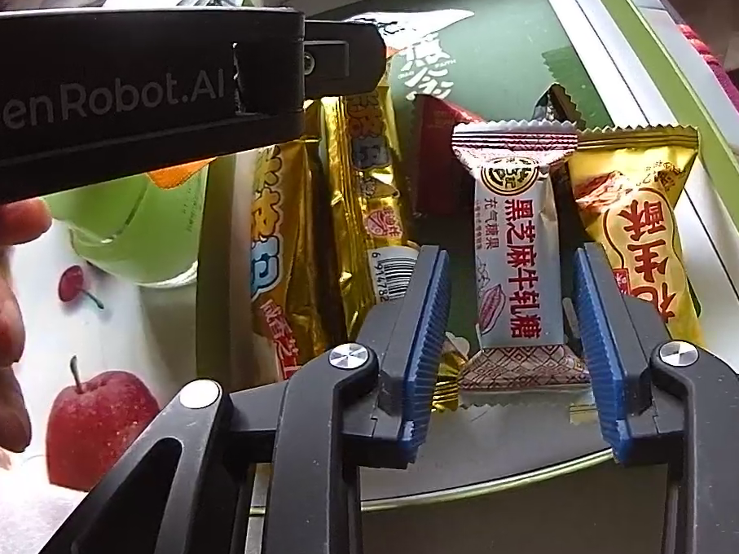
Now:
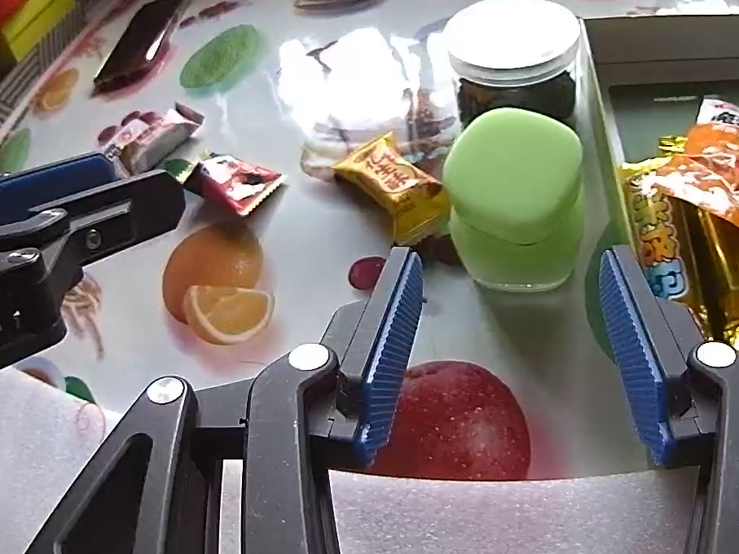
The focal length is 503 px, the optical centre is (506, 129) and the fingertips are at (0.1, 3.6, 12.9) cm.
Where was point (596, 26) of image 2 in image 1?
out of view
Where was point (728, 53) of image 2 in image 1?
out of view
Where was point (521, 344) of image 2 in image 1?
[165, 349]
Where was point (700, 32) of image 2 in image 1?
out of view
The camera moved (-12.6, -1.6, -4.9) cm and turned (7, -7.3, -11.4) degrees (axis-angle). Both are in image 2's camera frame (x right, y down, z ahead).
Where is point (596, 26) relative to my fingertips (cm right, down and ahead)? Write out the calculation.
Same point in image 1: out of view, so can't triangulate
Depth by eye ≈ 30.0 cm
Right of the camera ≈ 5.5 cm
Down from the camera ≈ -6.3 cm
From the fingertips = (right, down, depth) − fingertips = (5.5, -6.3, 30.0) − (0.1, 3.6, 12.9) = (5.4, -9.9, 17.1) cm
Between the fingers? no
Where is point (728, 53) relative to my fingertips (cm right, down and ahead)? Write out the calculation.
Same point in image 1: out of view, so can't triangulate
Depth by eye ≈ 30.9 cm
Right of the camera ≈ 14.8 cm
Down from the camera ≈ -5.1 cm
From the fingertips = (right, down, depth) − fingertips = (14.8, -5.1, 30.9) − (0.1, 3.6, 12.9) = (14.7, -8.7, 18.0) cm
Between the fingers? no
